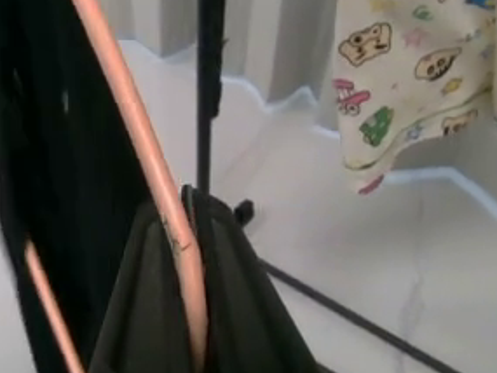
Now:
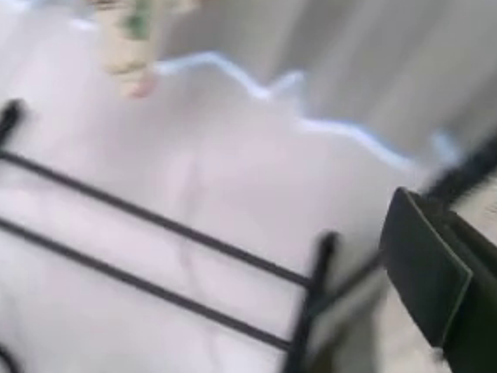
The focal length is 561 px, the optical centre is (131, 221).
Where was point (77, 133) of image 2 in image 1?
[302, 235]
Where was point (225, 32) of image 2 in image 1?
[465, 155]
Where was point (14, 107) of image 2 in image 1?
[247, 205]
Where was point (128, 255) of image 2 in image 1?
[341, 358]
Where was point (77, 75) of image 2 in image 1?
[308, 183]
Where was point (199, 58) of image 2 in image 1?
[435, 172]
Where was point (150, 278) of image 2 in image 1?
out of view
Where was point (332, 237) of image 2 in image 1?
out of view
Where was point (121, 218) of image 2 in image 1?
[337, 321]
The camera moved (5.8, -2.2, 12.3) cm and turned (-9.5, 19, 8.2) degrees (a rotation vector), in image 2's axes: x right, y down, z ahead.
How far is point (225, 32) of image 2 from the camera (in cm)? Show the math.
Match in image 1: (465, 155)
Lens distortion: too large to triangulate
Depth by eye ≈ 114.5 cm
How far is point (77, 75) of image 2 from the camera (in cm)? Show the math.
Match in image 1: (308, 183)
Lens distortion: small
Without the rotation = (308, 183) rotated by (9.5, -19, -8.2) degrees = (105, 80)
Parallax in x = 105 − 77 = 28 px
Pixels from centre = 105 − 131 = -26 px
Depth = (focal length × move right − pixels from centre × move ahead) / parallax = (561 × 5.8 − (-26) × 12.3) / 28 = (3253.8 − (-319.8)) / 28 = 3573.6 / 28 = 127.6 cm
